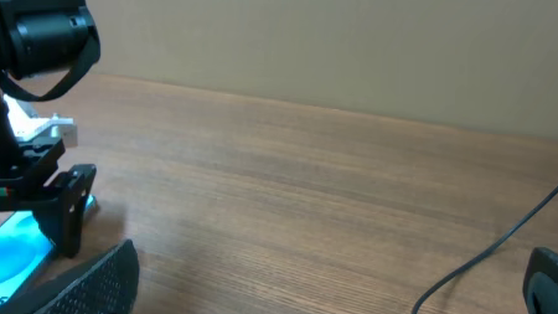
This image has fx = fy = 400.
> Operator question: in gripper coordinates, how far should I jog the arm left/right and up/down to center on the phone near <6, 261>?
25.7 centimetres to the left, 16.2 centimetres down.
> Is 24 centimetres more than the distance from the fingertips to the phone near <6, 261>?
No.
